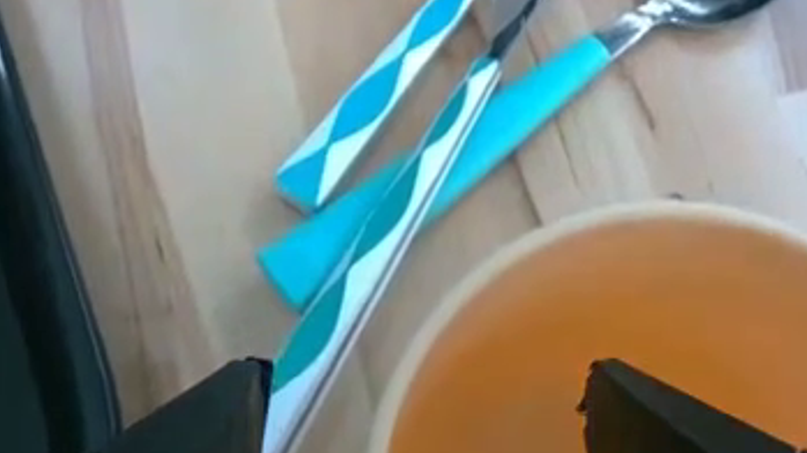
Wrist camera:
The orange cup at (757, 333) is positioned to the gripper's right.
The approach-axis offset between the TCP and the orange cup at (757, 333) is one centimetre.
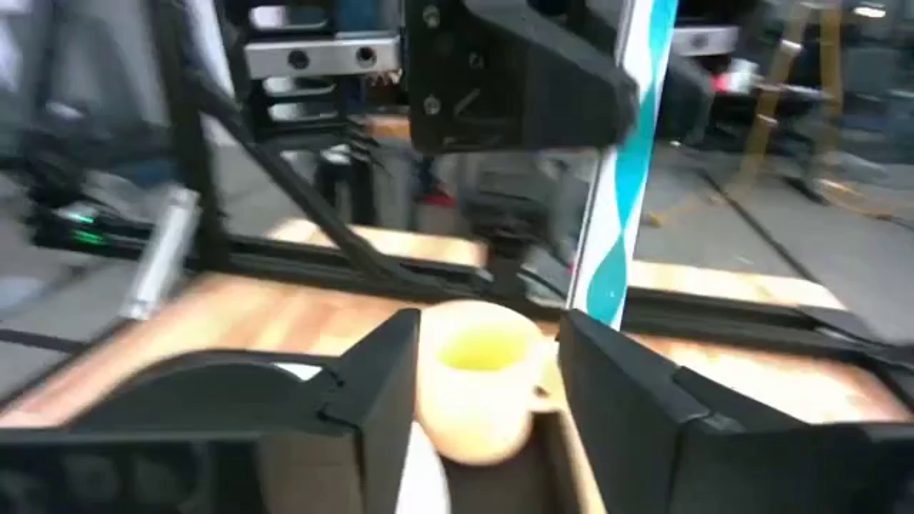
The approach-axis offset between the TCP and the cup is fifteen centimetres.
